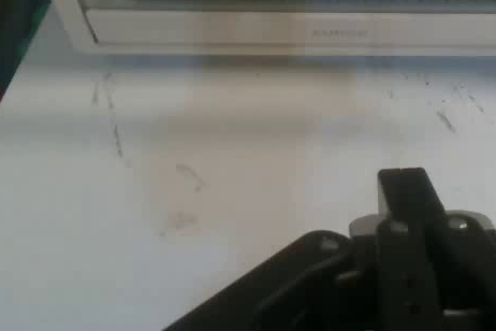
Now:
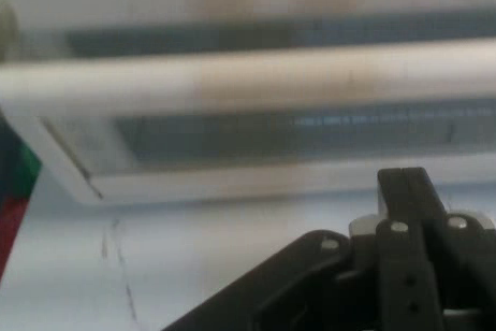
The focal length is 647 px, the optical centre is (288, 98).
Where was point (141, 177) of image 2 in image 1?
[135, 15]
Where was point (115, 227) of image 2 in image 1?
[107, 79]
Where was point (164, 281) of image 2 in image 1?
[151, 126]
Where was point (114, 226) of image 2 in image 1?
[106, 78]
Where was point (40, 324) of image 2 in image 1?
[30, 155]
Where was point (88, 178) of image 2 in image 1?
[85, 11]
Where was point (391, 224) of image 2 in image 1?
on the gripper
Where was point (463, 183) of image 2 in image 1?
[439, 59]
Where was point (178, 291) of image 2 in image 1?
[164, 136]
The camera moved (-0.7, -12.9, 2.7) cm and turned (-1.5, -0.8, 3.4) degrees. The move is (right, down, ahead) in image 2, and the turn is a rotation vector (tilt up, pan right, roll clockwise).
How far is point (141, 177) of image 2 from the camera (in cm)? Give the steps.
Same point in image 1: (135, 15)
Lens distortion: small
Without the rotation = (135, 15) rotated by (1.5, 0.8, -3.4) degrees = (139, 7)
Shift in y = 7 - 177 = -170 px
Pixels from centre = 7 - 98 = -91 px
Depth = (focal length * move down - pixels from centre * move ahead) / shift = (647 * (-12.9) - (-91) * 2.7) / (-170) = (-8346.3 - (-245.7)) / (-170) = -8100.6 / (-170) = 47.7 cm
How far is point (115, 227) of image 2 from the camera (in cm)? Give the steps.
Same point in image 1: (107, 79)
Lens distortion: small
Without the rotation = (107, 79) rotated by (1.5, 0.8, -3.4) degrees = (115, 73)
Shift in y = 73 - 227 = -154 px
Pixels from centre = 73 - 98 = -25 px
Depth = (focal length * move down - pixels from centre * move ahead) / shift = (647 * (-12.9) - (-25) * 2.7) / (-154) = (-8346.3 - (-67.5)) / (-154) = -8278.8 / (-154) = 53.8 cm
